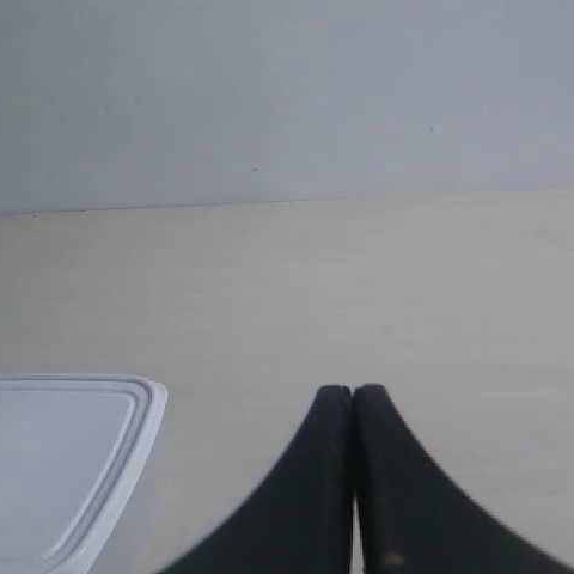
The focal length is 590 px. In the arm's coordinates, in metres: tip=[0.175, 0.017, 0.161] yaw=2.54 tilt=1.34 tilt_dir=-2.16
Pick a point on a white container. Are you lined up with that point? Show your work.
White container: pixel (48, 468)
Going straight down, the gripper lands: below the picture
Error right in the picture ≈ -0.151 m
Error up in the picture ≈ 0.107 m
Picture right, in the arm's axes = (cos(yaw), sin(yaw)) = (cos(2.54), sin(2.54)) = (-0.824, 0.566)
Picture up, in the arm's axes = (-sin(yaw), cos(yaw)) = (-0.566, -0.824)
Move = error right × picture right + error up × picture up = -0.151 × (-0.824, 0.566) + 0.107 × (-0.566, -0.824) = (0.064, -0.174) m
Goal = tip + move = (0.175, 0.017) + (0.064, -0.174) = (0.239, -0.157) m
Length of the move = √(0.064² + (-0.174)²) = 0.185 m
Lined up (within 0.02 m)? 0.185 ≥ 0.02, so no
